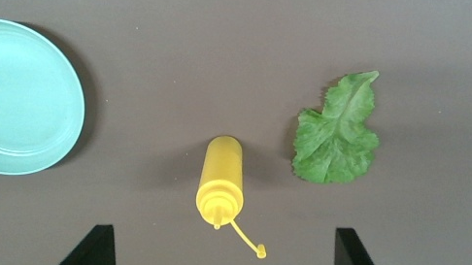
fingertip-to-mint green plate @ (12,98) displacement = 29.3 centimeters left / 2.5 centimeters up / 31.9 centimeters forward
the yellow squeeze bottle left-right relation to gripper = left
the leaf camera distance = 50.1 centimeters
fingertips to the yellow squeeze bottle along approach axis = 19.7 centimeters
side shift to align with the leaf = 12.1 centimeters right
